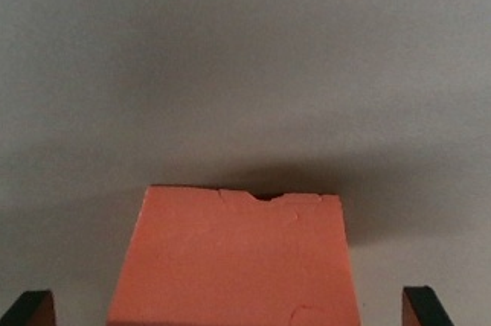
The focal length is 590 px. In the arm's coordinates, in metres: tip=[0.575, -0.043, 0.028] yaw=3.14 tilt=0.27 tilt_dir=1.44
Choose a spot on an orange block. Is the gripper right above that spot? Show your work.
Orange block: pixel (235, 322)
Going straight down, the gripper lands at: (230, 300)
Offset right in the picture ≈ 0.004 m
Offset up in the picture ≈ 0.015 m (as if seen from straight overhead; perspective puts the point's pixel below the landing spot)
Picture right, in the arm's axes = (cos(yaw), sin(yaw)) = (cos(3.14), sin(3.14)) = (-1.000, 0.002)
Picture up, in the arm's axes = (-sin(yaw), cos(yaw)) = (-0.002, -1.000)
Move = offset right × picture right + offset up × picture up = 0.004 × (-1.000, 0.002) + 0.015 × (-0.002, -1.000) = (-0.004, -0.015) m
Goal = tip + move = (0.575, -0.043) + (-0.004, -0.015) = (0.571, -0.058) m
Length of the move = √((-0.004)² + (-0.015)²) = 0.016 m
Lined up (within 0.02 m)? 0.016 < 0.02, so yes
